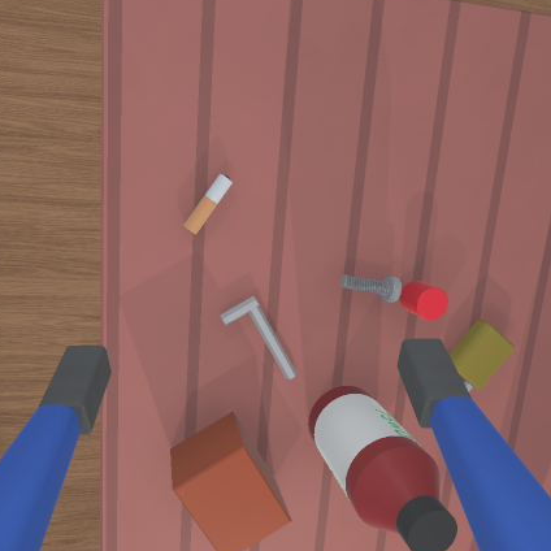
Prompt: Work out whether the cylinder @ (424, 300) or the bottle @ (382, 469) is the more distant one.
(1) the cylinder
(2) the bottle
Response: (1) the cylinder

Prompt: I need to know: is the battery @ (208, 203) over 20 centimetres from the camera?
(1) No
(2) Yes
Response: (2) Yes

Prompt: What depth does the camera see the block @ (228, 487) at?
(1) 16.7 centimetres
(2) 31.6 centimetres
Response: (2) 31.6 centimetres

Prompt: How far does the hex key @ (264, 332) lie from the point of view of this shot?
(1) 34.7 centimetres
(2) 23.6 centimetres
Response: (1) 34.7 centimetres

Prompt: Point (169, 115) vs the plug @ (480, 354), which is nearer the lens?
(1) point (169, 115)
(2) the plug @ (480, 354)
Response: (1) point (169, 115)

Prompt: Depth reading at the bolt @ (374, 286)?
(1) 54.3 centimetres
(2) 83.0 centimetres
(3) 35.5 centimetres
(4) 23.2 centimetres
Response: (3) 35.5 centimetres

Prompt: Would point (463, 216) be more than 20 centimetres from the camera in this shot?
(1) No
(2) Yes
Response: (2) Yes

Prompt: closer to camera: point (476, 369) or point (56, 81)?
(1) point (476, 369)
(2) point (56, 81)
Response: (1) point (476, 369)

